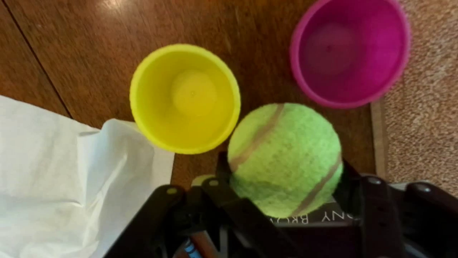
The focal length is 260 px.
Q1. If a pointer landed on the yellow cup at pixel (x=186, y=98) when it was meant for the magenta cup at pixel (x=350, y=53), which direction would correct it, left or right?
A1. right

Q2. To decrease the gap between the yellow cup at pixel (x=186, y=98) and the magenta cup at pixel (x=350, y=53) by moving only the yellow cup at pixel (x=186, y=98), do I sweep it right or left in the image?
A2. right

